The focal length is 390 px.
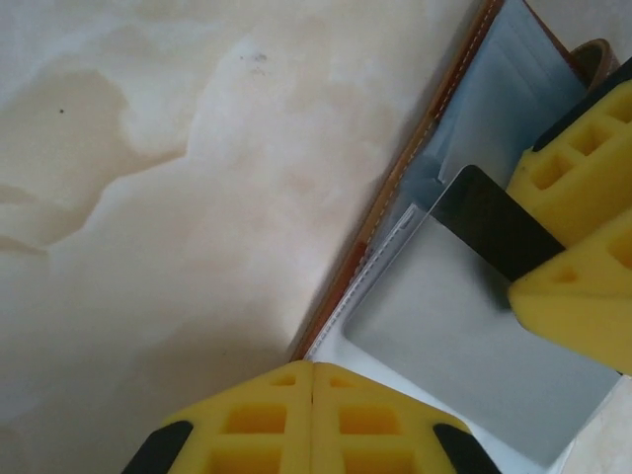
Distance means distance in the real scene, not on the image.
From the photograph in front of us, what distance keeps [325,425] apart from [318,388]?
13mm

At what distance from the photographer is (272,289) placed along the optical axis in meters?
0.10

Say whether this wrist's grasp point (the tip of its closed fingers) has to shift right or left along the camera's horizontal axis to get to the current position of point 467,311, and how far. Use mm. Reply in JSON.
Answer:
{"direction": "right", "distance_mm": 42}

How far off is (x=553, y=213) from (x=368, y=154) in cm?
5.1

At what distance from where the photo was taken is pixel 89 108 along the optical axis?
3.15 inches

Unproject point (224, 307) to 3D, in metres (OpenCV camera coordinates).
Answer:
(-0.020, 0.016, 0.091)

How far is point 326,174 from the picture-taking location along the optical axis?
10.3 centimetres

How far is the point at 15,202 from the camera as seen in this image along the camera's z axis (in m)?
0.07

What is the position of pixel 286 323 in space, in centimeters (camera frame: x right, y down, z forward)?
(-0.6, 2.1, 9.7)

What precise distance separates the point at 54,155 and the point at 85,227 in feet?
0.05

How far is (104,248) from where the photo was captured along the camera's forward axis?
8.1cm

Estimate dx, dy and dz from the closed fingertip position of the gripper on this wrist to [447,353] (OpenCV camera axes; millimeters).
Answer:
(37, -3, 12)

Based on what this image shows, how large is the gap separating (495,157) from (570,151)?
0.02 m

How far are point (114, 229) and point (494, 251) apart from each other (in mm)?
93

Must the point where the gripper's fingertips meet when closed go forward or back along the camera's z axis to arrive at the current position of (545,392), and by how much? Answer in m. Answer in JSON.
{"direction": "forward", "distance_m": 0.020}

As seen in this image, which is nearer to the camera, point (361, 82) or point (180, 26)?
point (180, 26)

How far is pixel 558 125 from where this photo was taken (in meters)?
0.11

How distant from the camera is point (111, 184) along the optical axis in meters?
0.08

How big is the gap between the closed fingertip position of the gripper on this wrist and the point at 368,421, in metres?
0.02

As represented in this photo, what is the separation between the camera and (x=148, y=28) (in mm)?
85

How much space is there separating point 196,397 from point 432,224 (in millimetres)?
71

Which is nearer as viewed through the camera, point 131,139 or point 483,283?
point 131,139

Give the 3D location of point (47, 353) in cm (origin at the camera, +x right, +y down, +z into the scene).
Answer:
(-5.2, 2.2, 7.6)

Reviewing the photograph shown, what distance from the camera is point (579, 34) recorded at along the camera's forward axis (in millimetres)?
149

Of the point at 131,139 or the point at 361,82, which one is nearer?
the point at 131,139
